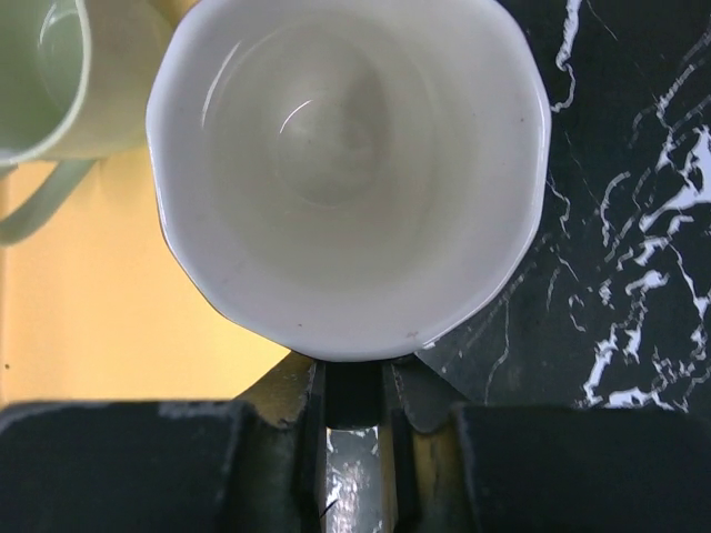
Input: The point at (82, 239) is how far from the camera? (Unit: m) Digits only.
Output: 0.250
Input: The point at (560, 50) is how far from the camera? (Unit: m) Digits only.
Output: 0.215
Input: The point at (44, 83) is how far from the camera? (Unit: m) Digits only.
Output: 0.220
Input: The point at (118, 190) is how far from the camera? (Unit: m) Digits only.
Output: 0.241
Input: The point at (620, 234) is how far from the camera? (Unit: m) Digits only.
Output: 0.240
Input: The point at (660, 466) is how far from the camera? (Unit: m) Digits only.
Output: 0.031
